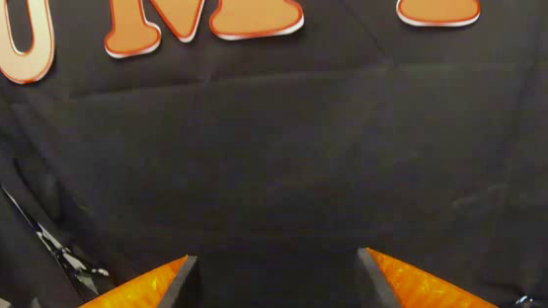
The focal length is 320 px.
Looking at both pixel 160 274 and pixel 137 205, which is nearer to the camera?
pixel 160 274

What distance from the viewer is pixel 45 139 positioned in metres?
0.727

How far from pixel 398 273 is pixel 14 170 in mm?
1125

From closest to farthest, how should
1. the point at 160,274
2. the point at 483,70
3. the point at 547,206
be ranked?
the point at 160,274 < the point at 483,70 < the point at 547,206

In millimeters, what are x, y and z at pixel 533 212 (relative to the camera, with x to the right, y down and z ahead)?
(648, 185, 606)

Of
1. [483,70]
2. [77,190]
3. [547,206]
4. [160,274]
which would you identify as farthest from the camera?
[77,190]

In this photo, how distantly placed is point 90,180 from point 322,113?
62.9 centimetres

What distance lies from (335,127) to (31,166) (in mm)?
909

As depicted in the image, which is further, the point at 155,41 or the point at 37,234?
the point at 37,234

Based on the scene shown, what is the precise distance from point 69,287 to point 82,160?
27.88 inches

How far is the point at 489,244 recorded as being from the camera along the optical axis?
2.202ft

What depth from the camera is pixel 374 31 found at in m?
0.494

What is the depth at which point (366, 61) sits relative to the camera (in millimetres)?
519

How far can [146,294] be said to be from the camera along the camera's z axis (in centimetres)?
11.1

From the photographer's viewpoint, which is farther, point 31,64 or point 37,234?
point 37,234

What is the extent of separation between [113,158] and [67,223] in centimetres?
48.1

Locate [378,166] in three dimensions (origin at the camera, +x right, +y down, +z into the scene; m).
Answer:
(0.202, 0.029, 0.603)

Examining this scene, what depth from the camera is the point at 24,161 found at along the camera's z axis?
0.802 metres

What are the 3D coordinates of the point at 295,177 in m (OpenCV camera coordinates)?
(0.041, 0.056, 0.641)

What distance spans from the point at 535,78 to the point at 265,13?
55.4cm

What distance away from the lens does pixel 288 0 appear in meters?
0.487

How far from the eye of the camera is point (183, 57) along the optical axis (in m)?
0.561

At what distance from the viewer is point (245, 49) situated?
538 mm
